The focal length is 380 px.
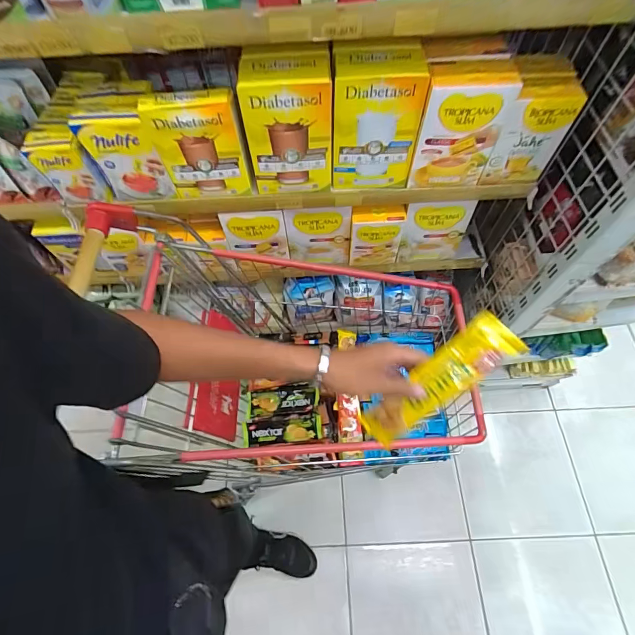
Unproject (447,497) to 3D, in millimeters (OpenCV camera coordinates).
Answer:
(396, 551, 1151)

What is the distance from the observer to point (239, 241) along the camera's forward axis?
823mm

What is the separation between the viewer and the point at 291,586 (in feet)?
3.713

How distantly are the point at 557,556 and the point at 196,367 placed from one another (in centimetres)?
132.6

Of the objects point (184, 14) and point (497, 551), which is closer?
point (184, 14)

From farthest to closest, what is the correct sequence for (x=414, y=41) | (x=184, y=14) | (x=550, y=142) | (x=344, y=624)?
(x=344, y=624), (x=550, y=142), (x=414, y=41), (x=184, y=14)

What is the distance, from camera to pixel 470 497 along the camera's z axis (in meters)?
1.269

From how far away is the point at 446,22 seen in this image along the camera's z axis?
466mm

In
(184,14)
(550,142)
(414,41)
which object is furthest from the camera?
(550,142)

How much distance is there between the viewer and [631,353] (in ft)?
4.729

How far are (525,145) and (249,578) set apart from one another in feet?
4.270

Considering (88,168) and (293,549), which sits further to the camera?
(293,549)

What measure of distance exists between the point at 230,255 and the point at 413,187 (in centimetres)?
36.8

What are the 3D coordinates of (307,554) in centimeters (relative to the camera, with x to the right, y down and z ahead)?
(-3.1, 72.8, 116.0)

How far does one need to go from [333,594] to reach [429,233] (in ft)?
3.519

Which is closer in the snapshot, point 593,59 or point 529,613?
point 593,59

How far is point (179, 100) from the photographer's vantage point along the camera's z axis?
1.846ft

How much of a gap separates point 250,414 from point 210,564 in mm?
469

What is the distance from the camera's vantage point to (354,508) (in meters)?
1.202

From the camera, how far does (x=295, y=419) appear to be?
0.876 meters

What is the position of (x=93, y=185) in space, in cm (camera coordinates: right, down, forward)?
(-40.3, -23.8, 68.0)

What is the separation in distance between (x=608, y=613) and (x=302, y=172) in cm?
146.0

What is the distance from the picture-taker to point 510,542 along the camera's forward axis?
118.9 cm
